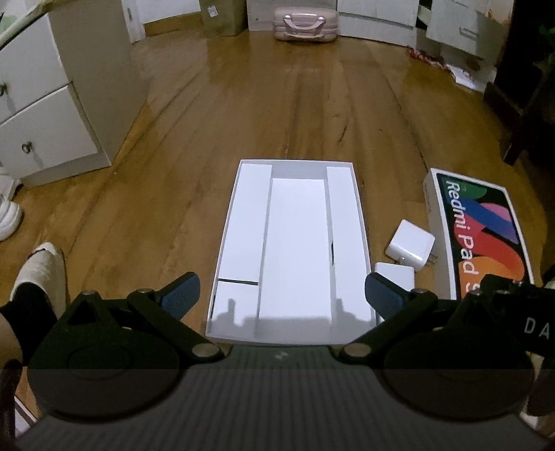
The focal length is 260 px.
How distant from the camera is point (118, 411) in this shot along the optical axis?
0.037 meters

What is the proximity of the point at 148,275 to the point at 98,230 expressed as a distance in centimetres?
11.3

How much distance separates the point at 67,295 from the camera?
22.3 cm

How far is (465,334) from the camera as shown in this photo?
0.200 ft

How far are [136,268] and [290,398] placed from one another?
10.07 inches

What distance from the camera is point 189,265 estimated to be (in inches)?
9.85

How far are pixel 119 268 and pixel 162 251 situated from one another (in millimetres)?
58

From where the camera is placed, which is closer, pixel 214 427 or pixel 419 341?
pixel 214 427

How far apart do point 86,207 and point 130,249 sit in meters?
0.129

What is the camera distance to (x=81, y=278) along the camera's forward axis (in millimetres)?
239

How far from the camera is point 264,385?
0.169 ft

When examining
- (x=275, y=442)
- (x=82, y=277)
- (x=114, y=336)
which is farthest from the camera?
(x=82, y=277)

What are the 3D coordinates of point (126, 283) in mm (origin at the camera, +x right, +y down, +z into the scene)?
(-167, 60, 239)

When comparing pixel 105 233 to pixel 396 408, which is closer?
pixel 396 408

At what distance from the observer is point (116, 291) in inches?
9.17

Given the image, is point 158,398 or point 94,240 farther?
point 94,240

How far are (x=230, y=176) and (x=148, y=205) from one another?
0.369 ft

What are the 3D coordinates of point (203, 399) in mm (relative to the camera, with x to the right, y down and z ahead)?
(-17, 38, 46)

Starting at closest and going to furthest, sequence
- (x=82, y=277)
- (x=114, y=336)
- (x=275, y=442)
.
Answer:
(x=275, y=442)
(x=114, y=336)
(x=82, y=277)

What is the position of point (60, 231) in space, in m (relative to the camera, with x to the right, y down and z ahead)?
(-0.323, 0.005, 0.275)

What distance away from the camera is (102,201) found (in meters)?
0.302

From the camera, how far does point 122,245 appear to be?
26.4 centimetres

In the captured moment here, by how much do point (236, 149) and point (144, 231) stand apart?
0.539 feet
